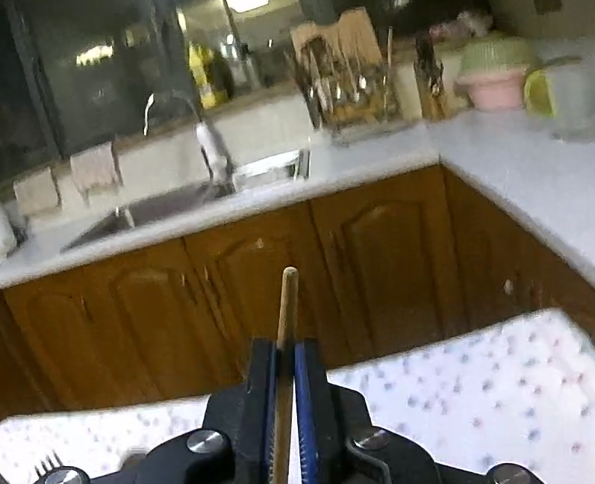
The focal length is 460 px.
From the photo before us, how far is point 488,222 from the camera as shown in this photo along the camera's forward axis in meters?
0.84

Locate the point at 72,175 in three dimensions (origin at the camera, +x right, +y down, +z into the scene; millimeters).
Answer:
(-908, -267, 1687)

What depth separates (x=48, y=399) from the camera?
1369mm

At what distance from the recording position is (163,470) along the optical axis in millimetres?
66

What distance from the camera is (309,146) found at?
1614mm

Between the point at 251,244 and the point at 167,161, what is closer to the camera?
the point at 251,244

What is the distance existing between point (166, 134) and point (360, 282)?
0.92 meters

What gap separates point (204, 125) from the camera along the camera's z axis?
151.2 centimetres

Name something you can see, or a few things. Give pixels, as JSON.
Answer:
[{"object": "wooden chopstick", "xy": [286, 308]}]

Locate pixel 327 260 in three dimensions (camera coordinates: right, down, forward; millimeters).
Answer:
(78, 48, 1208)

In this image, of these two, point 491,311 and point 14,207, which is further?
point 14,207

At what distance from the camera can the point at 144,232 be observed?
121.8 centimetres

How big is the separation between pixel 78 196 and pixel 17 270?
0.50 m

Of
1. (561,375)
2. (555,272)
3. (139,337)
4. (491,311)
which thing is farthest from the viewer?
(139,337)

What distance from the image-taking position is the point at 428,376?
0.45 m

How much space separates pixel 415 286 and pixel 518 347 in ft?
2.63

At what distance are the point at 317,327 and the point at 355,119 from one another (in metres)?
0.66

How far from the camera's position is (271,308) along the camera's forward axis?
1.26 meters
